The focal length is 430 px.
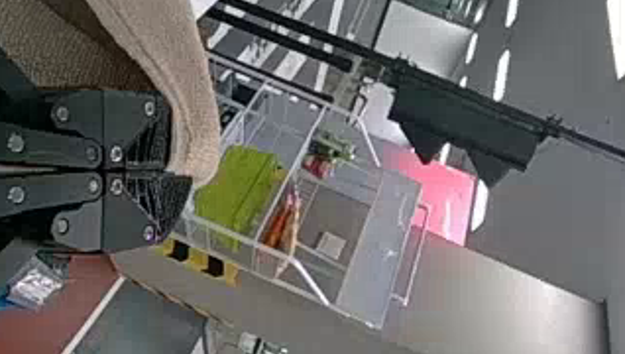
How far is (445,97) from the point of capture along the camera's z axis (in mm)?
1975

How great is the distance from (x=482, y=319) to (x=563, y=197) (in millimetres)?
1711

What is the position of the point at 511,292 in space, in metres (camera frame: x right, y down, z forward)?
(1.062, 0.612, 2.221)

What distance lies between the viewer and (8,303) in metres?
1.76

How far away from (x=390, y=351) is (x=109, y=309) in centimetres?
189.8

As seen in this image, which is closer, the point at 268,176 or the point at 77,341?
the point at 268,176

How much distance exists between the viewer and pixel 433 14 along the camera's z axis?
405.21 inches

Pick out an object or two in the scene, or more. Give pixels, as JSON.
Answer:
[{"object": "towel", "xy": [142, 12]}]

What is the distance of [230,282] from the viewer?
2.12m

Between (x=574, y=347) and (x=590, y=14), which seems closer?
(x=574, y=347)

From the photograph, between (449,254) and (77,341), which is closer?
(449,254)

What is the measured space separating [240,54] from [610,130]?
2.77 m

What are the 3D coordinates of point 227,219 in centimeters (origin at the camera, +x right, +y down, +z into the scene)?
(-28.7, 14.3, 146.6)

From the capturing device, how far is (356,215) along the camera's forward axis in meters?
2.38

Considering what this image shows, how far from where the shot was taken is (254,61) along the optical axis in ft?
11.75

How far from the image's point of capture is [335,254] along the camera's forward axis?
7.225 ft

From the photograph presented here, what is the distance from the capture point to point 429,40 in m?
10.30

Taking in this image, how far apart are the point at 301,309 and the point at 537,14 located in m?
6.09
